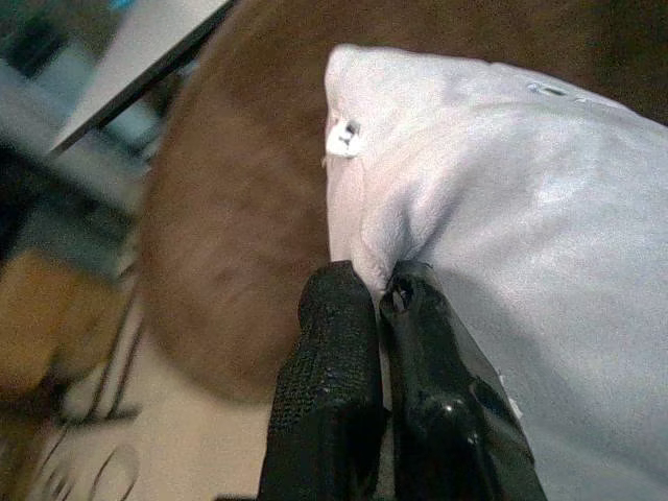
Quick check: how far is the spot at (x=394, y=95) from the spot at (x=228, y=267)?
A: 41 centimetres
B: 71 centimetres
A: 41 centimetres

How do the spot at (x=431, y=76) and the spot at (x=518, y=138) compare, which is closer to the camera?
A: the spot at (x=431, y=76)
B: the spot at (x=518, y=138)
B: the spot at (x=518, y=138)

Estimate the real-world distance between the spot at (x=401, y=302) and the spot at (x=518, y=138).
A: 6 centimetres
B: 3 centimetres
A: 6 centimetres

